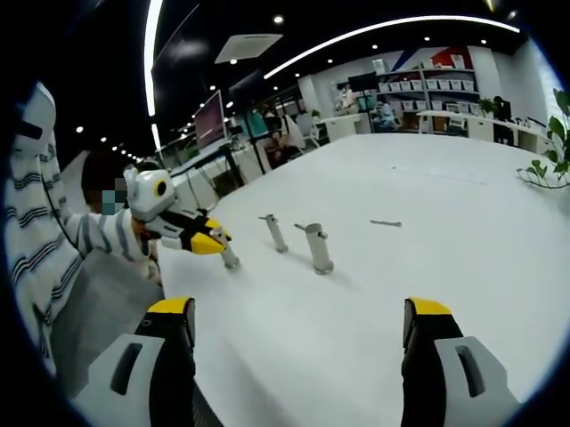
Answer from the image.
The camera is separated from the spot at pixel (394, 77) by 3358 mm.
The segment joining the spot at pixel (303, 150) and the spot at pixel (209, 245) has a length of 2356 mm.
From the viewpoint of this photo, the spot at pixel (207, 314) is 213 mm away.
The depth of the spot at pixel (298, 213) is 384 mm.
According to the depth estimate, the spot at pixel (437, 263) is 176 mm from the camera.
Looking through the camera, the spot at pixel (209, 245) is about 239 mm away.
